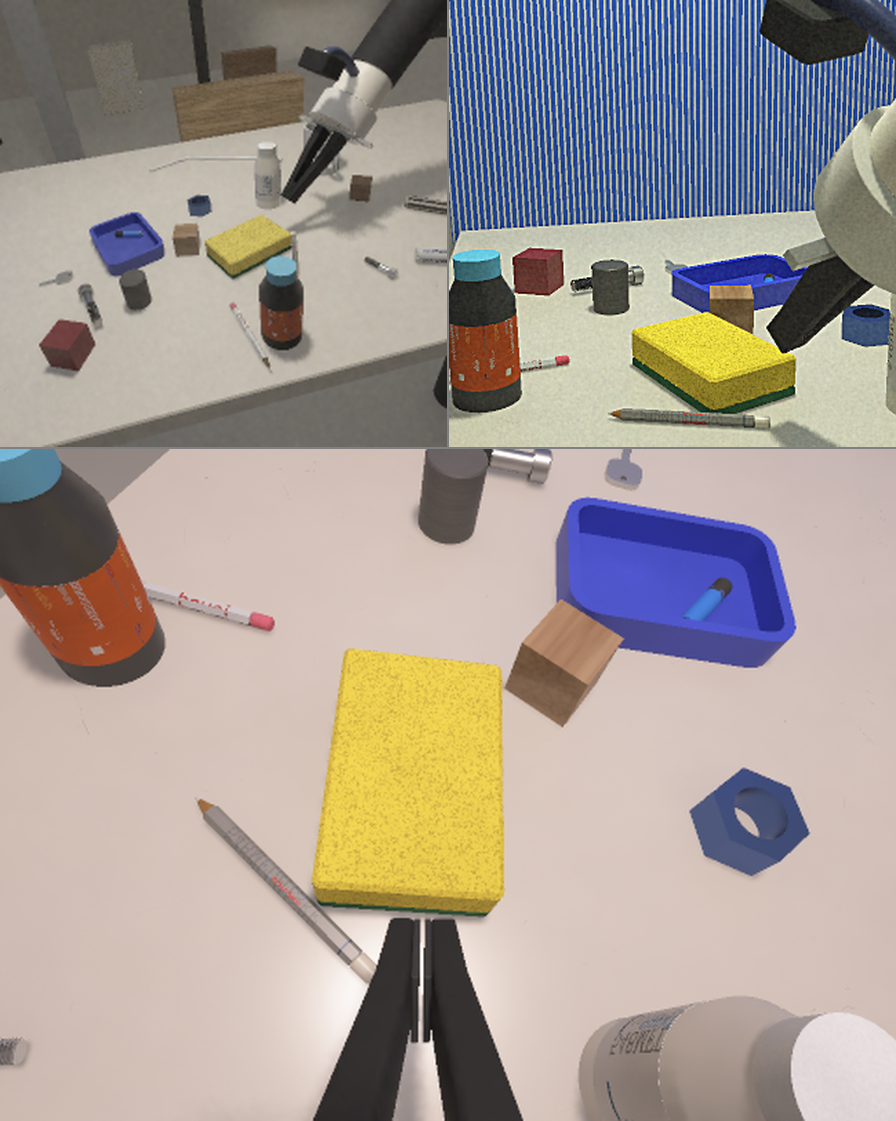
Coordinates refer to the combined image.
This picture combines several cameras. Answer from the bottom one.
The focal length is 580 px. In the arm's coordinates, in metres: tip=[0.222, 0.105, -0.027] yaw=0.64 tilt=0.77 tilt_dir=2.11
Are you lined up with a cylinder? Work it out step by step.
Cylinder: at (452, 493)
Going straight down, the gripper lands at: (407, 976)
Error right in the image ≈ 0.014 m
Error up in the image ≈ 0.233 m
Image right, in the arm's axes = (cos(yaw), sin(yaw)) = (cos(0.64), sin(0.64)) = (0.802, 0.597)
Image up, in the arm's axes = (-sin(yaw), cos(yaw)) = (-0.597, 0.802)
Move = error right × image right + error up × image up = 0.014 × (0.802, 0.597) + 0.233 × (-0.597, 0.802) = (-0.128, 0.195) m
Goal = tip + move = (0.222, 0.105) + (-0.128, 0.195) = (0.094, 0.300) m
Distance to move = √((-0.128)² + 0.195²) = 0.233 m
Lined up (within 0.02 m)? 0.233 ≥ 0.02, so no
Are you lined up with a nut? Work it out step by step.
Nut: at (764, 812)
Going straight down, the gripper lands at: (407, 976)
Error right in the image ≈ 0.160 m
Error up in the image ≈ 0.074 m
Image right, in the arm's axes = (cos(yaw), sin(yaw)) = (cos(0.64), sin(0.64)) = (0.802, 0.597)
Image up, in the arm's axes = (-sin(yaw), cos(yaw)) = (-0.597, 0.802)
Move = error right × image right + error up × image up = 0.160 × (0.802, 0.597) + 0.074 × (-0.597, 0.802) = (0.084, 0.155) m
Goal = tip + move = (0.222, 0.105) + (0.084, 0.155) = (0.306, 0.260) m
Distance to move = √(0.084² + 0.155²) = 0.176 m
Lined up (within 0.02 m)? 0.176 ≥ 0.02, so no
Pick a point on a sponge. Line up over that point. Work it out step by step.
Sponge: at (414, 788)
Going straight down, the gripper lands at: (407, 976)
Error right in the image ≈ -0.002 m
Error up in the image ≈ 0.066 m
Image right, in the arm's axes = (cos(yaw), sin(yaw)) = (cos(0.64), sin(0.64)) = (0.802, 0.597)
Image up, in the arm's axes = (-sin(yaw), cos(yaw)) = (-0.597, 0.802)
Move = error right × image right + error up × image up = -0.002 × (0.802, 0.597) + 0.066 × (-0.597, 0.802) = (-0.041, 0.052) m
Goal = tip + move = (0.222, 0.105) + (-0.041, 0.052) = (0.181, 0.157) m
Distance to move = √((-0.041)² + 0.052²) = 0.066 m
Lined up before the move (within 0.02 m)? 0.066 ≥ 0.02, so no
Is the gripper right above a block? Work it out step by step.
Block: at (563, 662)
Going straight down, the gripper lands at: (407, 976)
Error right in the image ≈ 0.061 m
Error up in the image ≈ 0.129 m
Image right, in the arm's axes = (cos(yaw), sin(yaw)) = (cos(0.64), sin(0.64)) = (0.802, 0.597)
Image up, in the arm's axes = (-sin(yaw), cos(yaw)) = (-0.597, 0.802)
Move = error right × image right + error up × image up = 0.061 × (0.802, 0.597) + 0.129 × (-0.597, 0.802) = (-0.028, 0.140) m
Goal = tip + move = (0.222, 0.105) + (-0.028, 0.140) = (0.194, 0.245) m
Distance to move = √((-0.028)² + 0.140²) = 0.143 m
Lined up (within 0.02 m)? 0.143 ≥ 0.02, so no
